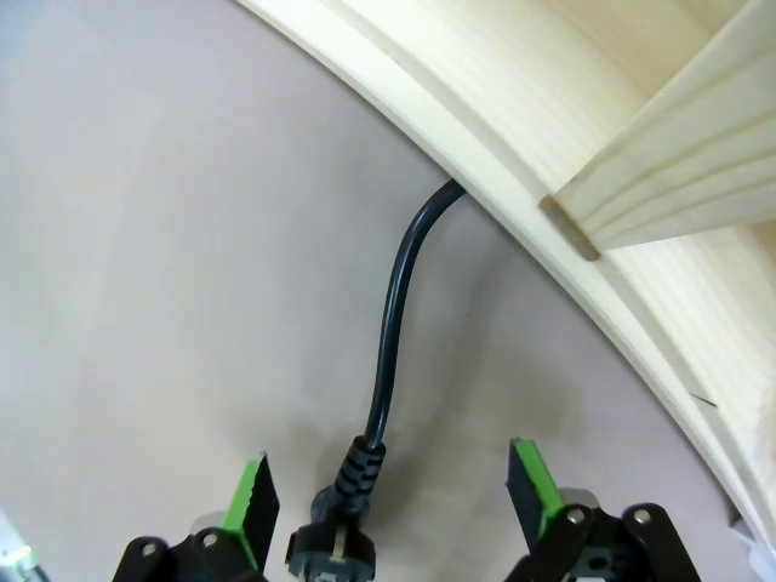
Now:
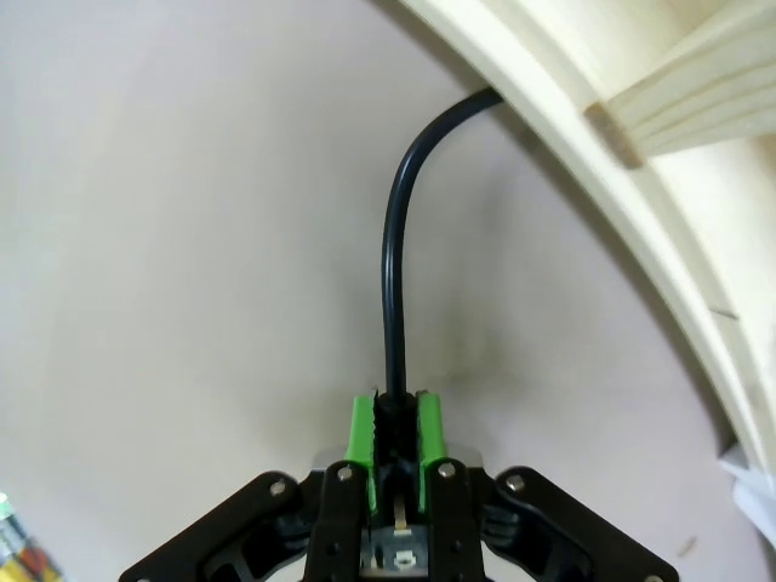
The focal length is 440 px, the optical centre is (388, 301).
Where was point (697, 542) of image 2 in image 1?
out of view
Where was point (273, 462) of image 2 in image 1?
hidden
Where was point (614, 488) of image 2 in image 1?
hidden
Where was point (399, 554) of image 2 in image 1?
out of view
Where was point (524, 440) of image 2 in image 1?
hidden
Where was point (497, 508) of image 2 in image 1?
on the gripper
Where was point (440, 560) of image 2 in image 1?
on the gripper
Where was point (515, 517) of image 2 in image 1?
on the gripper
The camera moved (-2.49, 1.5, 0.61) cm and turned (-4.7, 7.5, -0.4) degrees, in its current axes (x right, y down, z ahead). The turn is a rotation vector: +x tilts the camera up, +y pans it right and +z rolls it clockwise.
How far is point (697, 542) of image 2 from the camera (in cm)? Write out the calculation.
Match in image 1: out of view, so can't triangulate
Depth ≈ 18.3 cm
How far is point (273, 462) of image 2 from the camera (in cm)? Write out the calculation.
Match in image 1: hidden, so can't triangulate
Depth ≈ 18.5 cm
